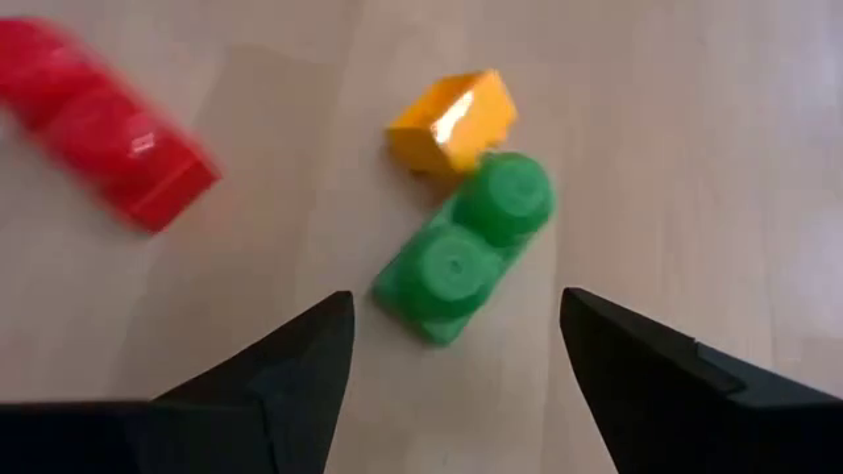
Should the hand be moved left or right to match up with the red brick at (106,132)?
left

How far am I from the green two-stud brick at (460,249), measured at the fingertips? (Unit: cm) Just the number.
1.8

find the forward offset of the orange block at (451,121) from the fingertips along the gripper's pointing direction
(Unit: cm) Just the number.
4.3

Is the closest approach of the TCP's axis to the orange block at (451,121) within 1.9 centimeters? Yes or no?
no

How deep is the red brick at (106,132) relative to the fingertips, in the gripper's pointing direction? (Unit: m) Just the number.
0.022

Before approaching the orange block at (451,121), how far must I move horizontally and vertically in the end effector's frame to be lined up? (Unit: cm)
right 0.1 and up 4.2

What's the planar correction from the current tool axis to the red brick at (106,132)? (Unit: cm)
left 9.5 and up 4.2

